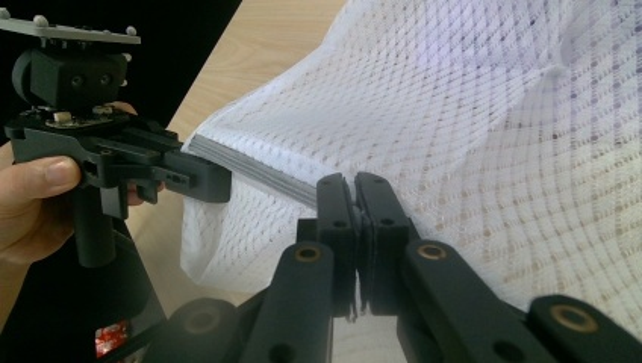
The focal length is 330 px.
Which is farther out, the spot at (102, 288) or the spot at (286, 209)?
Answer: The spot at (102, 288)
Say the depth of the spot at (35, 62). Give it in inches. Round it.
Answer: 6 in
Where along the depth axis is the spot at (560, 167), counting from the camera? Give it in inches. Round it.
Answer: 5 in
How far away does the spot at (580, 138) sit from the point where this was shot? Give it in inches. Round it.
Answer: 5 in
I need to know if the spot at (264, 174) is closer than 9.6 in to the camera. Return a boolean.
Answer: True
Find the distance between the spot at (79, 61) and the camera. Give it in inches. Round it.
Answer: 6 in
